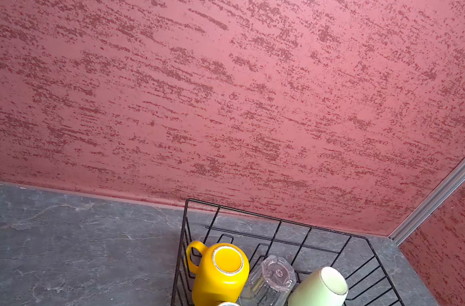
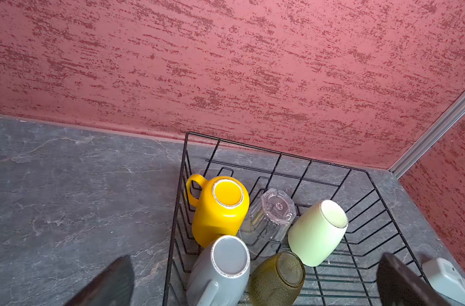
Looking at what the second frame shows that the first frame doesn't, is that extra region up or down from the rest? down
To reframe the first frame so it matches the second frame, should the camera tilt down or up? down
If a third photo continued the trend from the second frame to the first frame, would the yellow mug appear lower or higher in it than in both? lower
